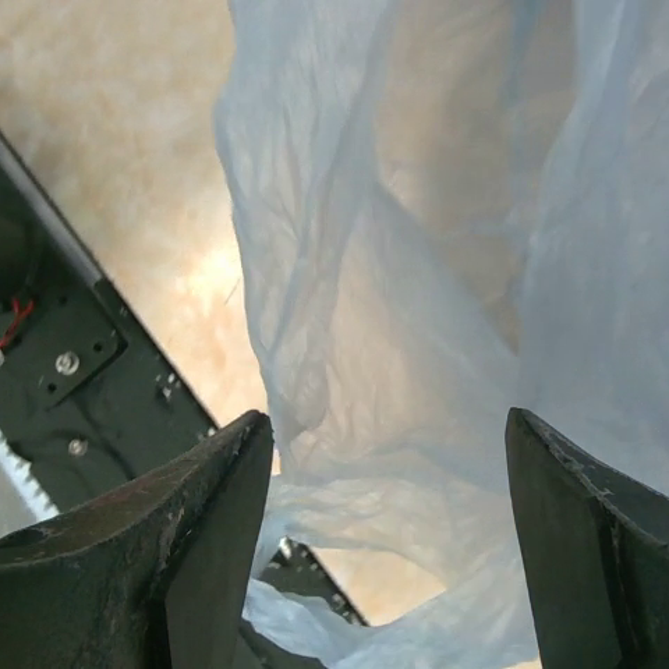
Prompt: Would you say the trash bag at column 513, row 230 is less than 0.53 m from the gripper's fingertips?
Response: Yes.

